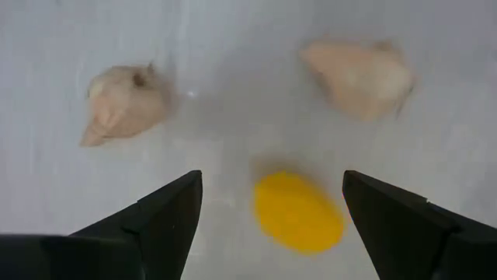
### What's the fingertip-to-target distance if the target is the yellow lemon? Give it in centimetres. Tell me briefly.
6.1 cm.

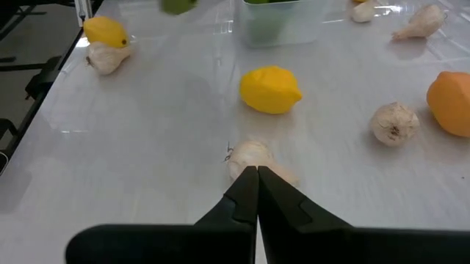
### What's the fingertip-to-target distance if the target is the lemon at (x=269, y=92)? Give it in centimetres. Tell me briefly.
15.2 cm.

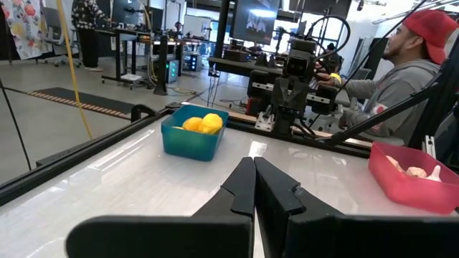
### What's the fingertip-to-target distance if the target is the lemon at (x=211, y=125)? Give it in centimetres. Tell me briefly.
40.5 cm.

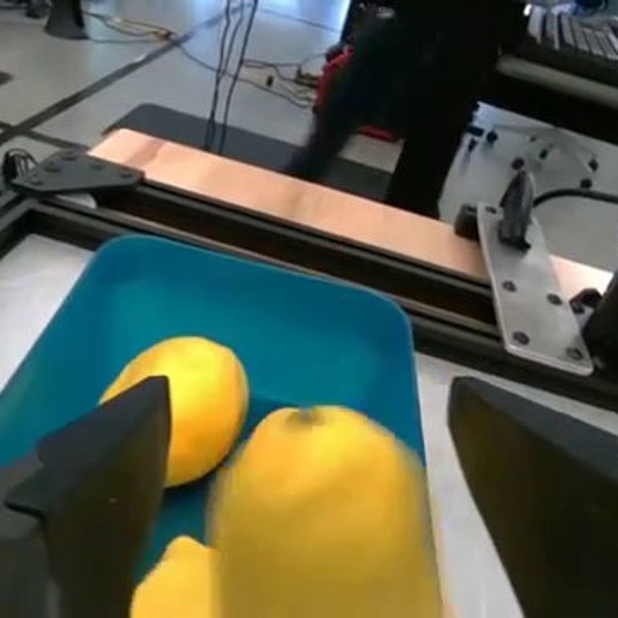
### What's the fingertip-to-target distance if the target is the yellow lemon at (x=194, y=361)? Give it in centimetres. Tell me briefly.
9.7 cm.

